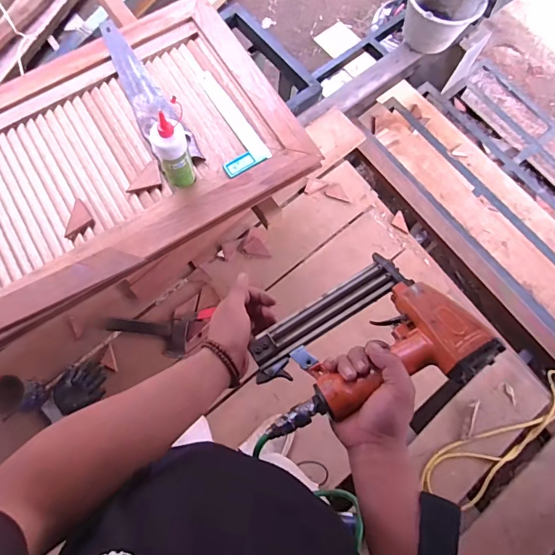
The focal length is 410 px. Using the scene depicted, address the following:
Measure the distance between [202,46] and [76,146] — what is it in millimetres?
406

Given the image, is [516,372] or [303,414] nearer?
[303,414]

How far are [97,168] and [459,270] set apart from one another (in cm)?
170.7

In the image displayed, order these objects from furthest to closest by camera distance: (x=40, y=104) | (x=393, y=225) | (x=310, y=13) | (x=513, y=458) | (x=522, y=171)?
(x=310, y=13) > (x=522, y=171) > (x=393, y=225) > (x=513, y=458) > (x=40, y=104)

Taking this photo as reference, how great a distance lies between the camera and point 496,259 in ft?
5.302

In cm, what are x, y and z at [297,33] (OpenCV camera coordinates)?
(11.5, -139.7, 226.0)

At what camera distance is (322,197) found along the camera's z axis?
4.747 feet

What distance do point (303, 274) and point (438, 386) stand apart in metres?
0.541

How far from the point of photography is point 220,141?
96.0 centimetres

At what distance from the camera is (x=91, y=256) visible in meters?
0.856

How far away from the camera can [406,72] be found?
1691mm

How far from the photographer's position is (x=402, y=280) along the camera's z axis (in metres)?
0.511

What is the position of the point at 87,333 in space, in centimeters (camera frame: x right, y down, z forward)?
(-62.7, 18.5, 131.7)

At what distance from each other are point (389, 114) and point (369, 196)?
0.546 m

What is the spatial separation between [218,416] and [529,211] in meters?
1.531

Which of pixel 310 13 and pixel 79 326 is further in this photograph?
pixel 310 13

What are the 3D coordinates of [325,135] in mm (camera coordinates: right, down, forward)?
(175, -526, 1495)

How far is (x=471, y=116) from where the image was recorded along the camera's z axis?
2116mm

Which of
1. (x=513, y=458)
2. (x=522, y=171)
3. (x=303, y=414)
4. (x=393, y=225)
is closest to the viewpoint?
(x=303, y=414)

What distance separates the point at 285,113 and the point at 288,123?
0.028m

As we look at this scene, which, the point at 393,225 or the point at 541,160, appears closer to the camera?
the point at 393,225

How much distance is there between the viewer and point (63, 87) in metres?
0.959

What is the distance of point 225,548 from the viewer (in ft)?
0.833
